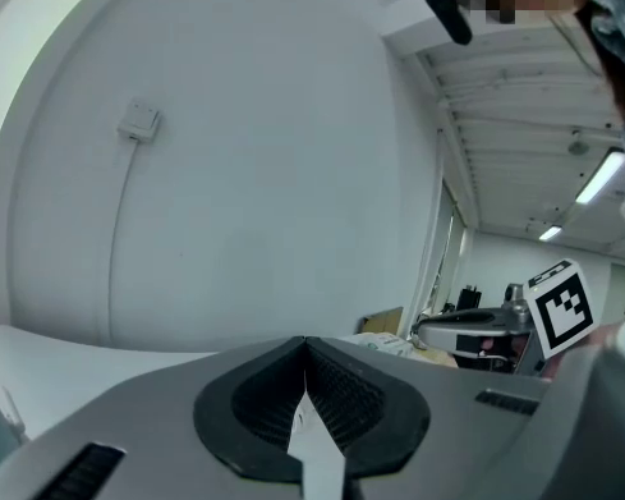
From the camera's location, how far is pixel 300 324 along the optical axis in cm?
72.4

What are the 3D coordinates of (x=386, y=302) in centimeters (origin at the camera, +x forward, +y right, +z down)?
(121.5, 49.0, 34.5)

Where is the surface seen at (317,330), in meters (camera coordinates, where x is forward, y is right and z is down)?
(0.795, 0.024, 0.347)

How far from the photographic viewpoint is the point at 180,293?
0.433 m

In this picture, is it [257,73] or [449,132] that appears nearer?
[257,73]

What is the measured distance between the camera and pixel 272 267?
603 mm

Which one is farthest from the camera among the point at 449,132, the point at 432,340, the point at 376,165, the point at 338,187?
the point at 449,132

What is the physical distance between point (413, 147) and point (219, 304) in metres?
1.472

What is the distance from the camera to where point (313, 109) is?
59.9 centimetres

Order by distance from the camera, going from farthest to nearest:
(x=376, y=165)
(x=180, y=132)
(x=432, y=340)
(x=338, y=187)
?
(x=376, y=165) > (x=338, y=187) > (x=180, y=132) > (x=432, y=340)

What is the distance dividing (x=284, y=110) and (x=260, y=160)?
197 millimetres

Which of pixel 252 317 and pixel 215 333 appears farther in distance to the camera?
pixel 252 317

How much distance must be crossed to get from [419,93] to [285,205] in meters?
1.607

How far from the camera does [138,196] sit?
1.105 feet

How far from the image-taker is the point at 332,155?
693 mm

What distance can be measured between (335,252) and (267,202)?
35.8 centimetres

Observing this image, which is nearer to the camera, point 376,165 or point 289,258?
point 289,258

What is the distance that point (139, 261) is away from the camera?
0.359 metres

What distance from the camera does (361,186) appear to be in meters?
0.830

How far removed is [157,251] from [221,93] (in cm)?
45.0

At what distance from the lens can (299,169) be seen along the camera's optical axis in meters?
0.608

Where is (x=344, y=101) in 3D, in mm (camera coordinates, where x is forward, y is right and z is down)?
(687, 143, -622)

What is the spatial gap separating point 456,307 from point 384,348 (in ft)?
16.129
